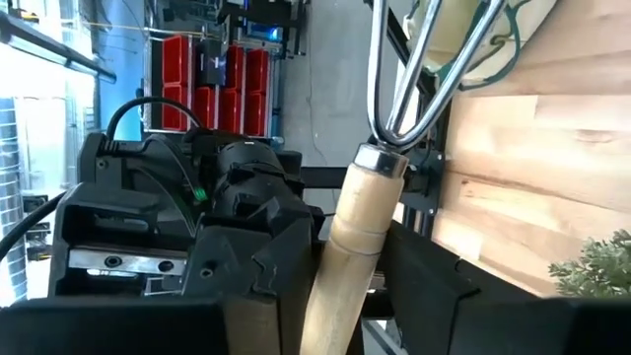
tool tip to the metal collar at pixel column 383, row 161, distance please
1. 1.3 in 2. 2.4 in
1
